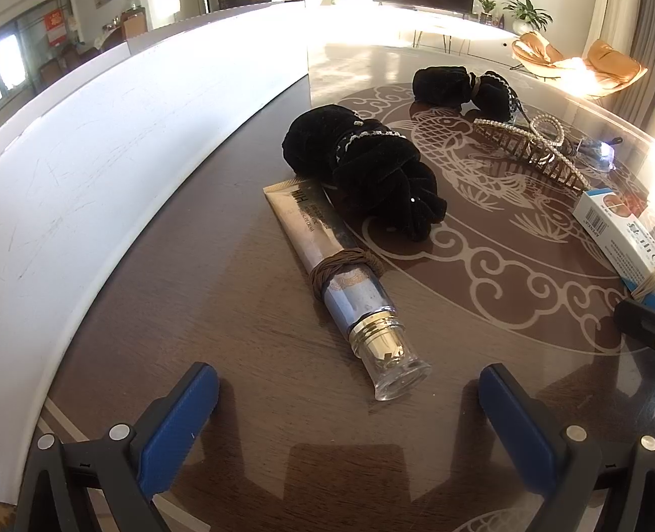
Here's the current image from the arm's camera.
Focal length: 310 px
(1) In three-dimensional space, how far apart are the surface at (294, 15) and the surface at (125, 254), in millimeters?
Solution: ~291 mm
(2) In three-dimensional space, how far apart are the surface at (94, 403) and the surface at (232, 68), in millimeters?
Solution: ~245 mm
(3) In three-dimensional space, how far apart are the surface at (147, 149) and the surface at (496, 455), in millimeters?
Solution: ~235 mm
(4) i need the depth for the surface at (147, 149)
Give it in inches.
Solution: ~6 in
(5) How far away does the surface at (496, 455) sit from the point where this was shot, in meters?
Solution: ~0.09 m
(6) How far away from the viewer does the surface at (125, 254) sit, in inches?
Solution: ~6 in
